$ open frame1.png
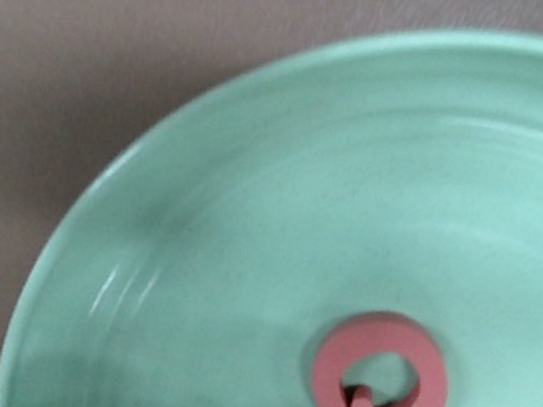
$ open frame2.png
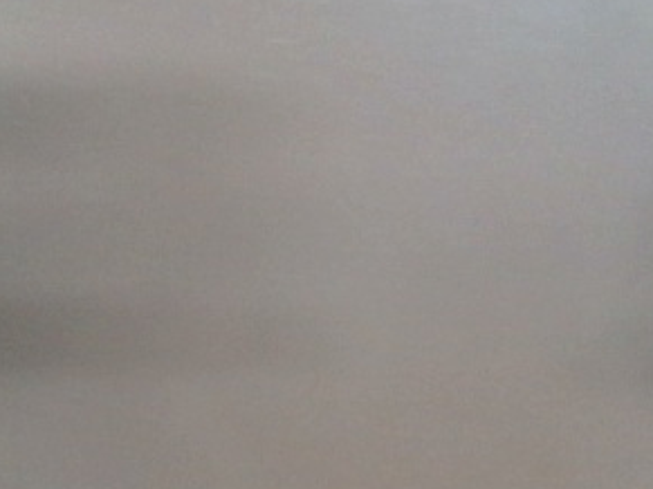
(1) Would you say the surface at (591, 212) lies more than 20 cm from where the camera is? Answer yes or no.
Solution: Yes.
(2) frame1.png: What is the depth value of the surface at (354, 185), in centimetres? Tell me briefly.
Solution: The depth is 14.9 cm.
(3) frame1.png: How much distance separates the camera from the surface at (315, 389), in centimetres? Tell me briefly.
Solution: Estimated at 15.4 cm.
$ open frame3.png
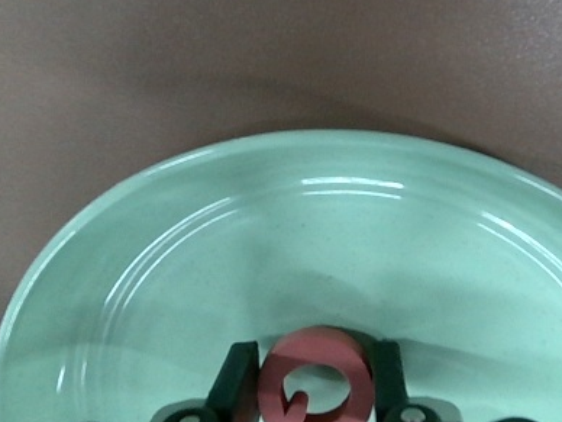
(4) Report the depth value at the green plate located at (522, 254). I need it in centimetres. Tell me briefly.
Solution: Depth: 13.8 cm.
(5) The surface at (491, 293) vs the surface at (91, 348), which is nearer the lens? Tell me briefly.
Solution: I'd say the surface at (491, 293).
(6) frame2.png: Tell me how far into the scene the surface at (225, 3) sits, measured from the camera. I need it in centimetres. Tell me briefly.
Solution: It's about 34.9 cm away.
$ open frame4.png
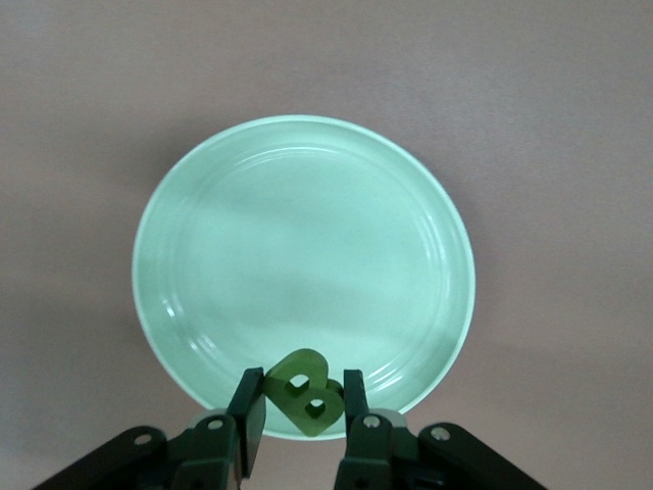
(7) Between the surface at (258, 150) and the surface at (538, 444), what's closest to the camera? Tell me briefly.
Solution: The surface at (258, 150) is in front.
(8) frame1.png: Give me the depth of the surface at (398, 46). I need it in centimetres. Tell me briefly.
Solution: The camera is 12.2 cm from the surface at (398, 46).
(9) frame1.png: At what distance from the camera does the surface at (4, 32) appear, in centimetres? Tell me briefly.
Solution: I'd say 15.6 cm.
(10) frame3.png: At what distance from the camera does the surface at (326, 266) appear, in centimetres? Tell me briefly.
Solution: About 15.3 cm.
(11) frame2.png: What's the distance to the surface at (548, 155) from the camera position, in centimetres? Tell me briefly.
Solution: About 37.0 cm from the camera.
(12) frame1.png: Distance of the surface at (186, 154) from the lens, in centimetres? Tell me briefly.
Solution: Its depth is about 13.6 cm.
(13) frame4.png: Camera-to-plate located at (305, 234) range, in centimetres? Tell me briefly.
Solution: That's 24.0 cm.
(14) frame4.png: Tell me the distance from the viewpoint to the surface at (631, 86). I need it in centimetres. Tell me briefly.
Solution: 21.1 cm.
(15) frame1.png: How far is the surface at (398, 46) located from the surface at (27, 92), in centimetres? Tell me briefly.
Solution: It's about 8.8 cm.
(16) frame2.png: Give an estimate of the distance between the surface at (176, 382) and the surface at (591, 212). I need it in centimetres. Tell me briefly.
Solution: Close to 19.8 cm.
